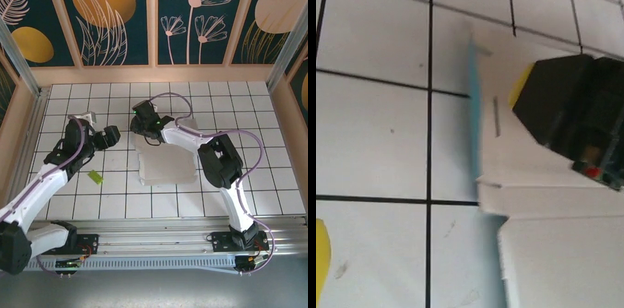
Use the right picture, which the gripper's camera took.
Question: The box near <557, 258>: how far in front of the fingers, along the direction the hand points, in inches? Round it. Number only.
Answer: 6

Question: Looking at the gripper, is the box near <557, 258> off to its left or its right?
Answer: right

